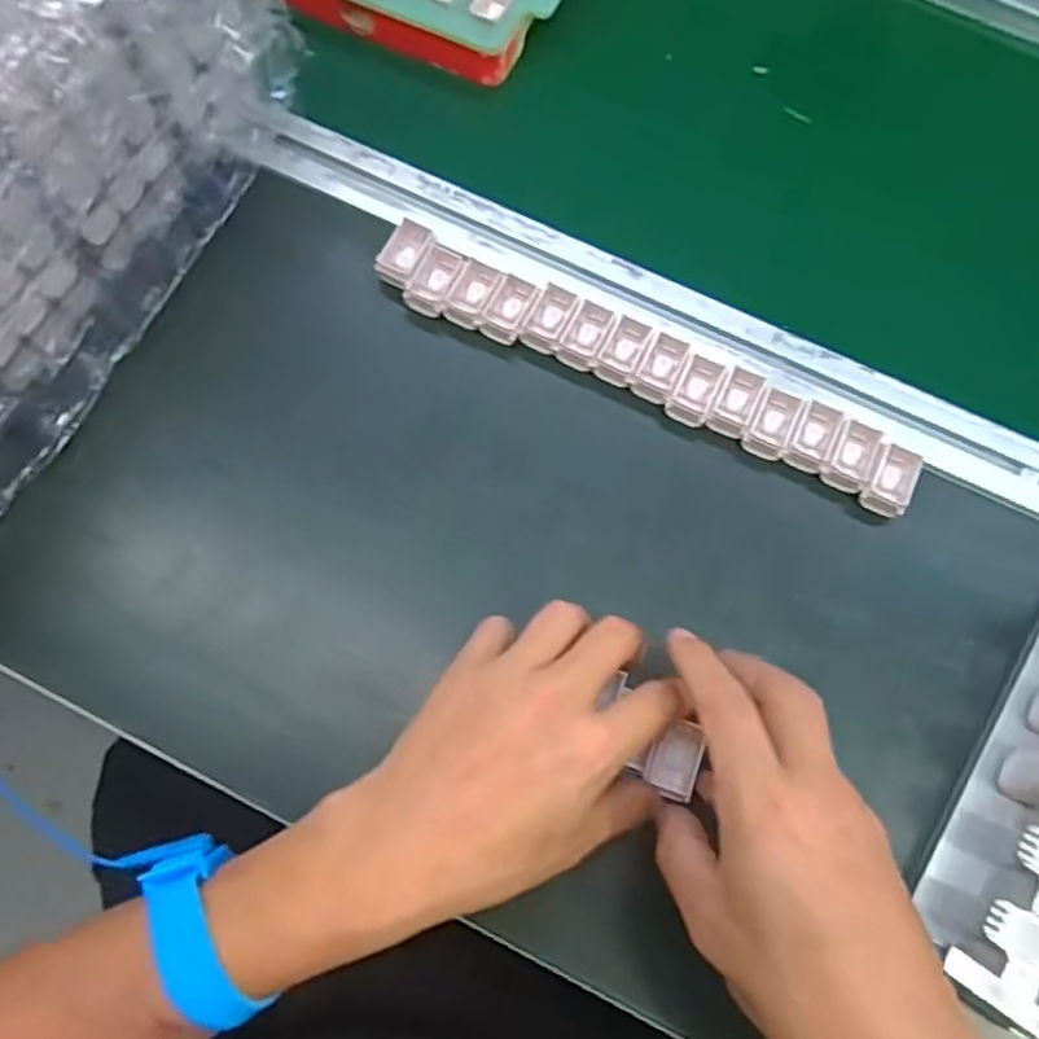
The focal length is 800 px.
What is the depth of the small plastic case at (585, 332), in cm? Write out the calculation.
Edges: (600, 305), (570, 367)
Real span: about 3.7 cm
Span in the image = sqrt((600 - 570)^2 + (367 - 305)^2) = 69 px
Distance = focal length * real span / span in the image = 800 * 3.7 / 69 = 42.9 cm
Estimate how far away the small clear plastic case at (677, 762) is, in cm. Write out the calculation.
Edges: (686, 720), (663, 799)
Real span: about 3.7 cm
Span in the image = sqrt((686 - 663)^2 + (799 - 720)^2) = 82 px
Distance = focal length * real span / span in the image = 800 * 3.7 / 82 = 36.1 cm
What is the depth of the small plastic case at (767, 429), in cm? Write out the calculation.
Edges: (786, 393), (756, 456)
Real span: about 3.7 cm
Span in the image = sqrt((786 - 756)^2 + (456 - 393)^2) = 70 px
Distance = focal length * real span / span in the image = 800 * 3.7 / 70 = 42.3 cm
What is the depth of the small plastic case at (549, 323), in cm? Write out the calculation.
Edges: (564, 288), (533, 349)
Real span: about 3.7 cm
Span in the image = sqrt((564 - 533)^2 + (349 - 288)^2) = 68 px
Distance = focal length * real span / span in the image = 800 * 3.7 / 68 = 43.5 cm
